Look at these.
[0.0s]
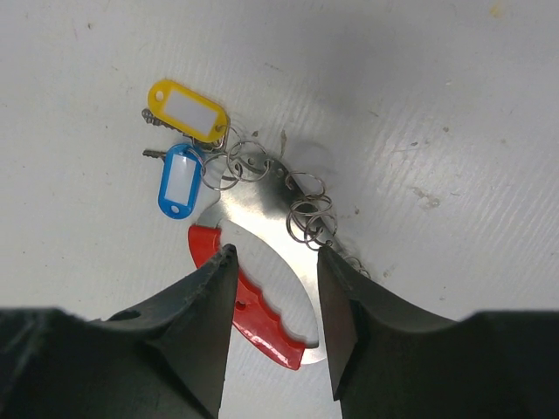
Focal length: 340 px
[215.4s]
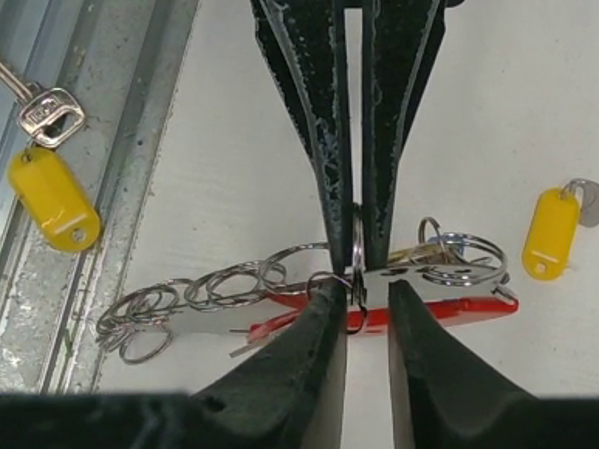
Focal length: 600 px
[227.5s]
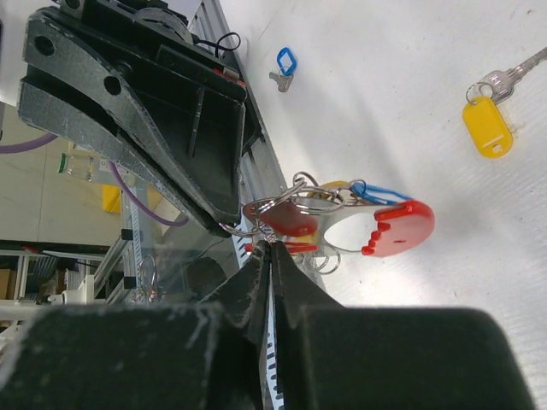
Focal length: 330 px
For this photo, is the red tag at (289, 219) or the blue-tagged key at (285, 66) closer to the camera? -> The red tag
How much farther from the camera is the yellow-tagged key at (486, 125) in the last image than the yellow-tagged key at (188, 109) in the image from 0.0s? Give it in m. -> 0.041 m
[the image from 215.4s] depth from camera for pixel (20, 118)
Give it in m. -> 0.268 m
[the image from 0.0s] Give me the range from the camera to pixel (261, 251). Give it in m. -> 0.211 m
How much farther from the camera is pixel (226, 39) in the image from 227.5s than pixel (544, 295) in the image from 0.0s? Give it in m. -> 0.368 m
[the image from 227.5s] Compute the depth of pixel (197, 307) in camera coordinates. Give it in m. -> 0.034 m
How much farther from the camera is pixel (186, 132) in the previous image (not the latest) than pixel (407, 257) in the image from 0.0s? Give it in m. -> 0.079 m
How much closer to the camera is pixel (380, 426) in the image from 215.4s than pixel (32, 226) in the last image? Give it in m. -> 2.025 m
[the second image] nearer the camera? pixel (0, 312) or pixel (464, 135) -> Pixel (0, 312)
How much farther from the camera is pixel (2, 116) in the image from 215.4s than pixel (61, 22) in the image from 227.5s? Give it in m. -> 0.128 m
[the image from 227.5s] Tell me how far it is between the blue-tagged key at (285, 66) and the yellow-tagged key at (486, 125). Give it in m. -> 0.267 m
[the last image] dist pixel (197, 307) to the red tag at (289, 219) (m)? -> 0.127 m
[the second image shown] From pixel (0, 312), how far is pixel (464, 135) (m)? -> 0.220 m
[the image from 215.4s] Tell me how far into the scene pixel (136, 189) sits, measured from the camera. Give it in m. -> 0.271 m
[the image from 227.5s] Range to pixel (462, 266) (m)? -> 0.236 m
